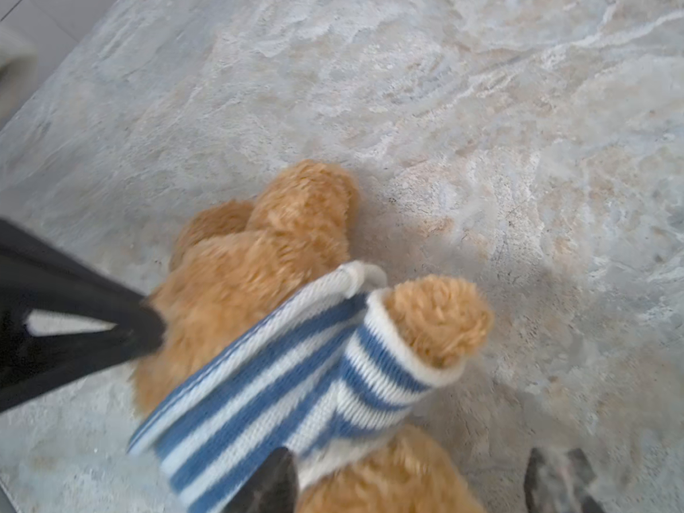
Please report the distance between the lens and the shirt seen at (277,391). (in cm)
It's roughly 15.6 centimeters from the lens.
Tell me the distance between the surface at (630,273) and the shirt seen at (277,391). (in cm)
Straight line: 20.7 centimeters.
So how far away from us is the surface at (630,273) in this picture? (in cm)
The depth is 20.9 centimeters.
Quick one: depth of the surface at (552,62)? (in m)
It's about 0.279 meters away.
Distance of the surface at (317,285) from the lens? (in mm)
The camera is 170 millimeters from the surface at (317,285).
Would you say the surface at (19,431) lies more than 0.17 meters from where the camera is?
yes
